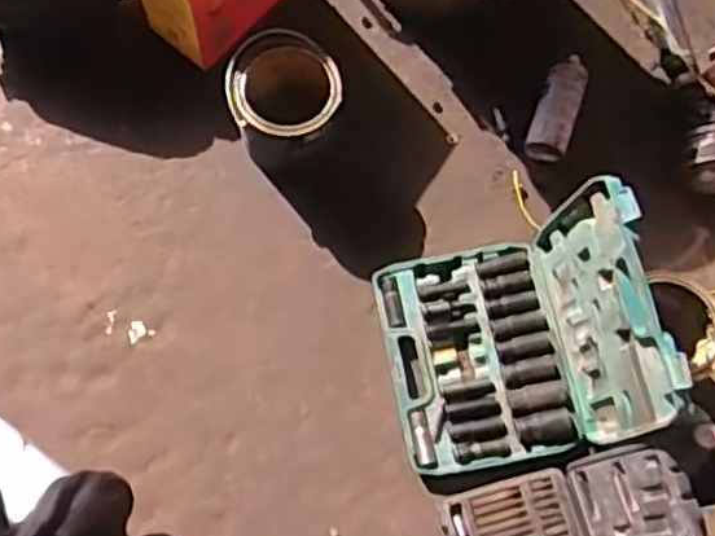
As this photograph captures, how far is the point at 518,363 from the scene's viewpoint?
48.89 inches

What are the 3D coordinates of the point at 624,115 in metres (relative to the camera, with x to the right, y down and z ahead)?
(0.444, -0.253, 1.422)

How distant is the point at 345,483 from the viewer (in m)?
1.22

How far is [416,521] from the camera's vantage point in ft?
3.90

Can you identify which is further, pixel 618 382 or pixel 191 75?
pixel 191 75

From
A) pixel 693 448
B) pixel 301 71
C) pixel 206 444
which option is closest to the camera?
pixel 693 448

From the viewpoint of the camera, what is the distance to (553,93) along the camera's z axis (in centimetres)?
134.4

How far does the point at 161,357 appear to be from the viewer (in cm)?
124.1

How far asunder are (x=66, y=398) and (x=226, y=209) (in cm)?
37.7

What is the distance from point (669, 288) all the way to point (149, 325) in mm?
757

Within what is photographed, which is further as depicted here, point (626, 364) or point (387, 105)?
point (387, 105)

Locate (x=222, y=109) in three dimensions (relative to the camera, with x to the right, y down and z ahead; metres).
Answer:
(-0.221, -0.259, 1.365)

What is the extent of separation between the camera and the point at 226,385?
4.055ft

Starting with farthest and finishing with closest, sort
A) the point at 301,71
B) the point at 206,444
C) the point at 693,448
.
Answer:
the point at 301,71
the point at 206,444
the point at 693,448

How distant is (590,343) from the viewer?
1.20 m

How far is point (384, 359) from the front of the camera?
1.26m

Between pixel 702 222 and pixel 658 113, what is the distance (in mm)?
190

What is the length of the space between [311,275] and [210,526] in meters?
0.40

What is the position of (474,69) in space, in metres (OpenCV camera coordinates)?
(0.205, -0.348, 1.485)

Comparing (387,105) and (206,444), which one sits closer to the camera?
(206,444)

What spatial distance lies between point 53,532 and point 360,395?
485 mm

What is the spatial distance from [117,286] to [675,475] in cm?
82.4

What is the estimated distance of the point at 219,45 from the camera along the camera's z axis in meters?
1.38
